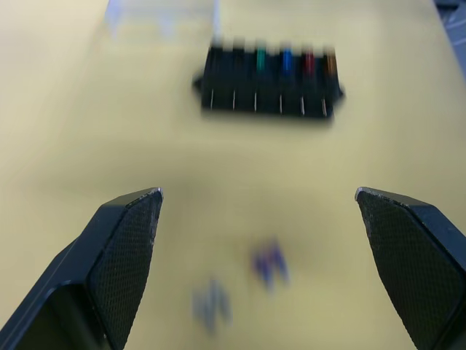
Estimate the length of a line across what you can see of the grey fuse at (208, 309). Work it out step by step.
True size ≈ 1.8 cm
Opposite edges: (197, 319), (227, 294)
Apparent size = sqrt((227 - 197)^2 + (319 - 294)^2) = 39 px
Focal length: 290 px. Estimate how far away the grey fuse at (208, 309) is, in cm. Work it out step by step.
Distance from the camera = focal length * true size / apparent size = 290 * 1.8 / 39 = 13.4 cm
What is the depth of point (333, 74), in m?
0.190
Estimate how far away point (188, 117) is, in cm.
20.7
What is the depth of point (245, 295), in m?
0.139
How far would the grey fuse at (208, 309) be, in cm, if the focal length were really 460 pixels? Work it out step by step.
Distance from the camera = focal length * true size / apparent size = 460 * 1.8 / 39 = 21.2 cm
